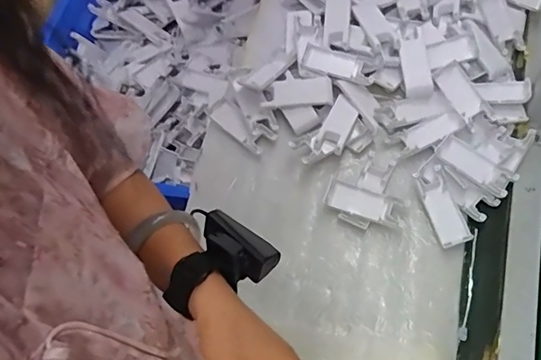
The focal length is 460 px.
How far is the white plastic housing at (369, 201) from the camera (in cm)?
58.7
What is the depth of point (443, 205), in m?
0.58
